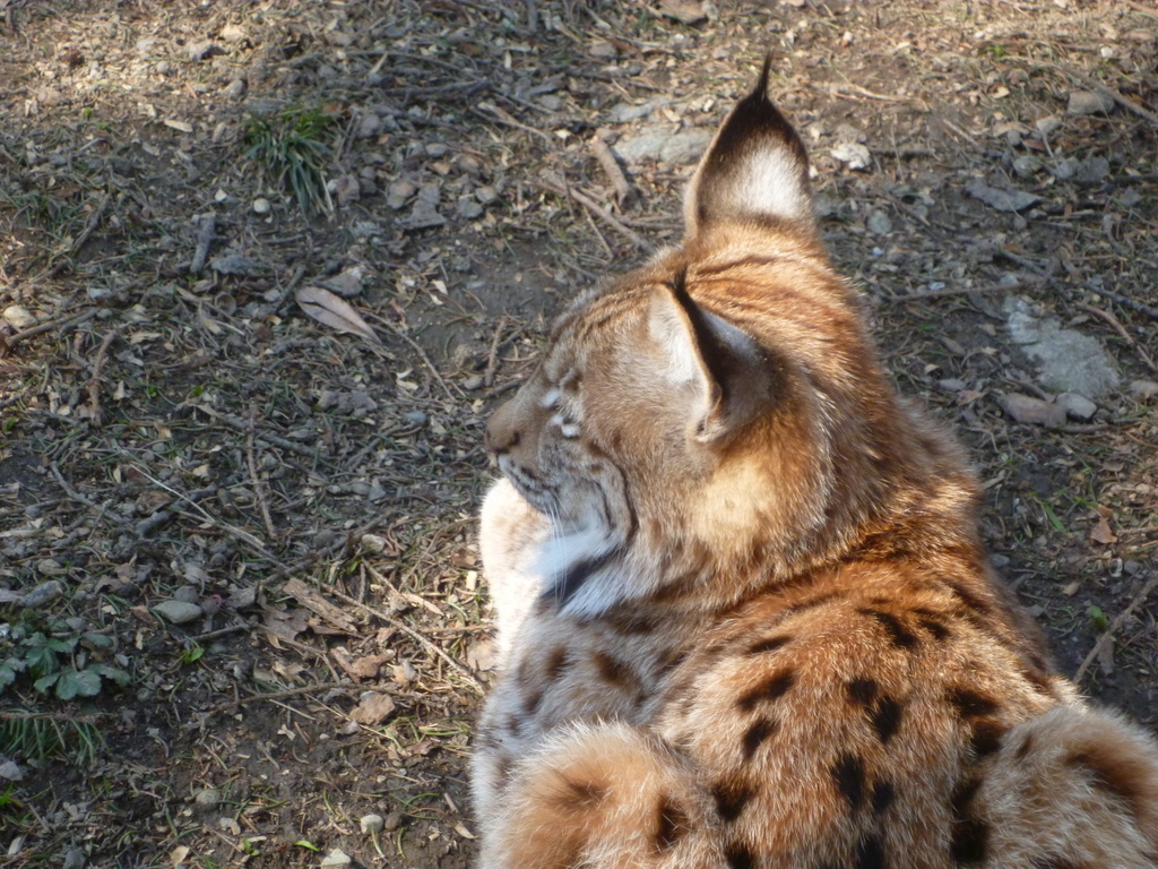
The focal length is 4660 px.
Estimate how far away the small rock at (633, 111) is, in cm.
355.4
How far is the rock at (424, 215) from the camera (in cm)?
369.3
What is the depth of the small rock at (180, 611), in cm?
314.7
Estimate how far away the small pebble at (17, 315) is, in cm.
380.6
